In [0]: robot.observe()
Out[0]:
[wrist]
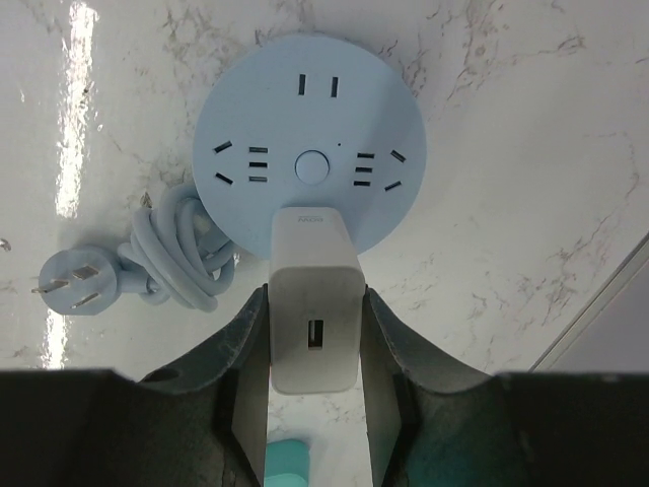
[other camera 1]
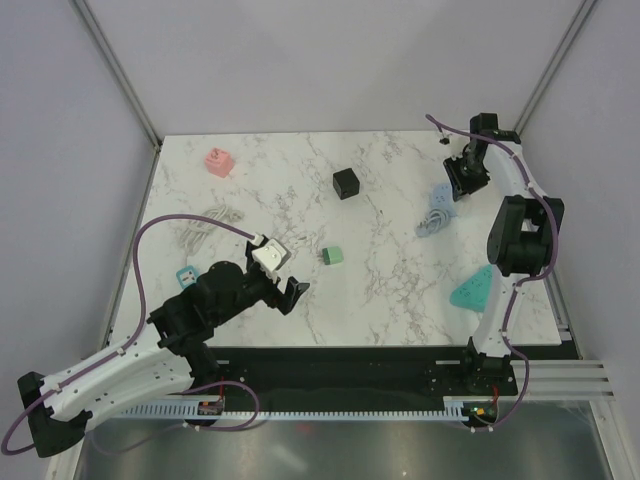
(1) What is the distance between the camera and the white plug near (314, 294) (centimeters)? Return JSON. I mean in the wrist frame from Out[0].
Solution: {"estimate_cm": 13}
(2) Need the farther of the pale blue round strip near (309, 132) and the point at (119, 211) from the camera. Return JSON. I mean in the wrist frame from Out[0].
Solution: {"estimate": "point at (119, 211)"}
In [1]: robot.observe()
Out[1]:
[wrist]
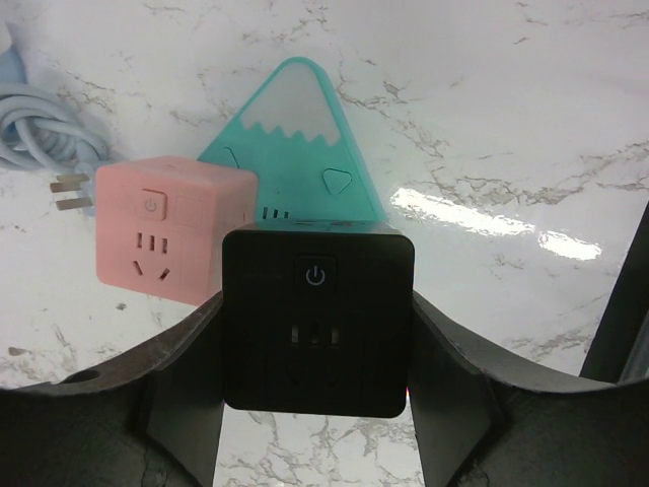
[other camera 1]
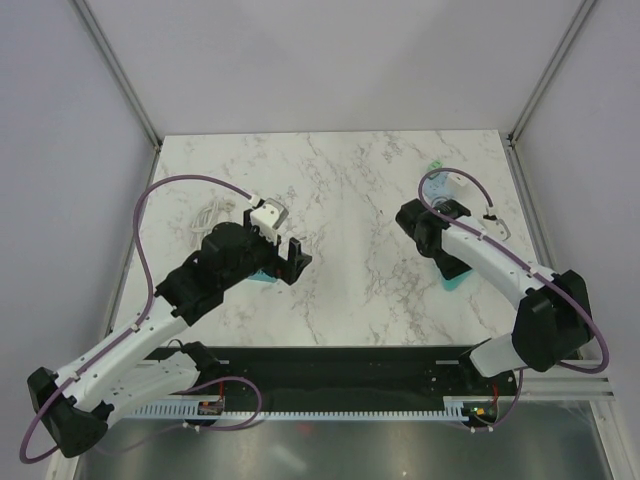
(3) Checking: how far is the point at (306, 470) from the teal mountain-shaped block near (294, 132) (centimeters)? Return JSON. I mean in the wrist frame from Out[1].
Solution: {"estimate_cm": 23}
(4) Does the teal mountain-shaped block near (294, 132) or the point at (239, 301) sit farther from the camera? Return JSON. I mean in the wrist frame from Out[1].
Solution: {"estimate": "teal mountain-shaped block near (294, 132)"}
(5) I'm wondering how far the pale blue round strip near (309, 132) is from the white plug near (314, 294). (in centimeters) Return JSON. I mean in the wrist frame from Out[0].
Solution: {"estimate_cm": 7}
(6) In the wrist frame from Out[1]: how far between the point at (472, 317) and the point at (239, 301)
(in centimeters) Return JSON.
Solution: {"estimate_cm": 19}
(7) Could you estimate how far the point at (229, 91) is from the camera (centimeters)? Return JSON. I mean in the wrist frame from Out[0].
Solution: {"estimate_cm": 15}
